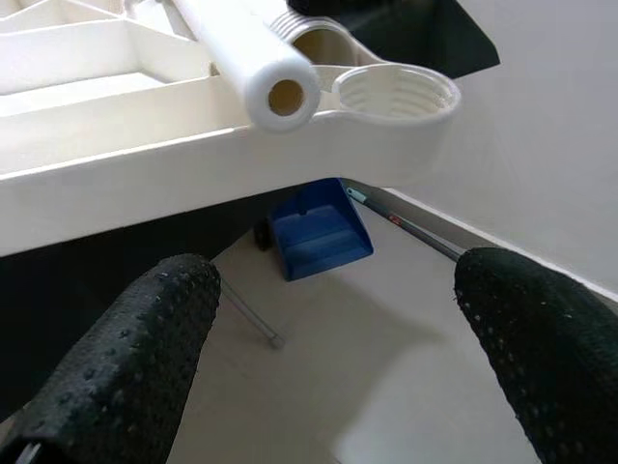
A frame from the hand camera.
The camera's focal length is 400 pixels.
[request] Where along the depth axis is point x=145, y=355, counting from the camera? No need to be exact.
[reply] 64 millimeters
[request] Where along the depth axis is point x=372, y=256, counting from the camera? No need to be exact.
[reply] 1053 millimeters
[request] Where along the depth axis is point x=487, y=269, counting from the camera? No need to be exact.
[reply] 88 millimeters
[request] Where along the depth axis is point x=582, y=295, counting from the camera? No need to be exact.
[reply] 70 millimeters
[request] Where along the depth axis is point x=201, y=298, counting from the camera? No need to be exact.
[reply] 88 millimeters
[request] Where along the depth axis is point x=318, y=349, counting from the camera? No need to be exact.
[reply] 890 millimeters
